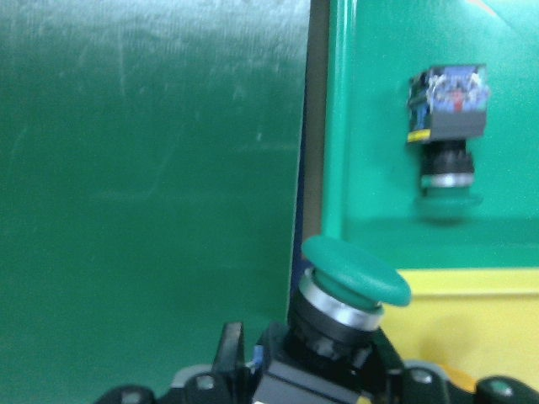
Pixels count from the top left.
Q: How far is the green-capped button from where the picture was taken?
A) 129 millimeters
B) 247 millimeters
C) 35 millimeters
D) 68 millimeters
A: A
Q: longest dimension the green-capped button
A) 84 millimeters
B) 40 millimeters
A: B
